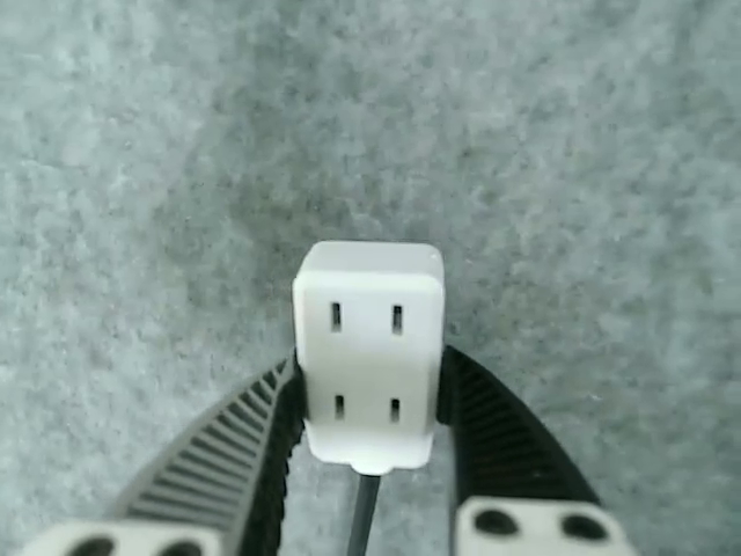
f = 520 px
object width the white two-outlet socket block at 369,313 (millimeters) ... 31
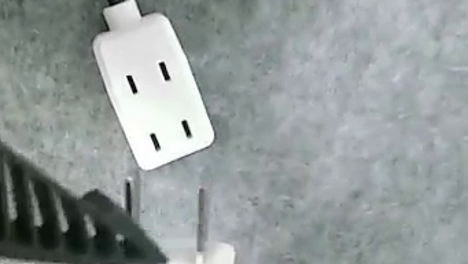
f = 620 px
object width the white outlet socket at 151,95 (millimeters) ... 30
